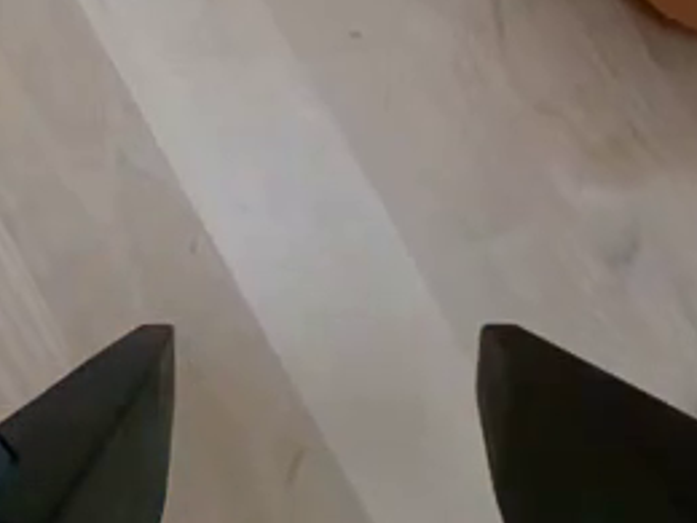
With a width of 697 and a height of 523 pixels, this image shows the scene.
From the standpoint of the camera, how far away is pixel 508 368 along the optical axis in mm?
102

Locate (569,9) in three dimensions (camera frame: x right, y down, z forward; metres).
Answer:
(0.065, -0.075, 0.264)

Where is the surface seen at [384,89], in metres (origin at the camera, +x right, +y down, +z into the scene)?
(0.010, -0.050, 0.252)

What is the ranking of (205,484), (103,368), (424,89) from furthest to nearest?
(424,89), (205,484), (103,368)

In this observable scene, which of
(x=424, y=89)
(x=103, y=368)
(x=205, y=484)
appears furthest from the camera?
(x=424, y=89)

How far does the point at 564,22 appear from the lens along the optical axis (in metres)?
0.263

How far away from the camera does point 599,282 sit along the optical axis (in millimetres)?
257

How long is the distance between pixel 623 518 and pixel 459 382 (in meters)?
0.172

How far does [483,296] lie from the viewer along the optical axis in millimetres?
251

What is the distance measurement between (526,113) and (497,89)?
0.011 metres

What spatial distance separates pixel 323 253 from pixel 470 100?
2.46 inches

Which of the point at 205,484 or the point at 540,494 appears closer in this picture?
the point at 540,494

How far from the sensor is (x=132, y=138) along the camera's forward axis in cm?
23.8

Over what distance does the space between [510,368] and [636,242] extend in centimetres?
17.3

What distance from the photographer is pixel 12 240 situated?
23.0 centimetres

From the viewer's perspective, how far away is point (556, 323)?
0.254 m

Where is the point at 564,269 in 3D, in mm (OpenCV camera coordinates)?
(60, 2, 256)

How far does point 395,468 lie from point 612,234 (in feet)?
0.298

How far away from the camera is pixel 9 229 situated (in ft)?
0.754

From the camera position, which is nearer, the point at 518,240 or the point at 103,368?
the point at 103,368

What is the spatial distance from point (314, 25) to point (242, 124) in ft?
0.120

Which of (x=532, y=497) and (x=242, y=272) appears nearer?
(x=532, y=497)

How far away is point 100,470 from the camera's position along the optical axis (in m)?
0.071
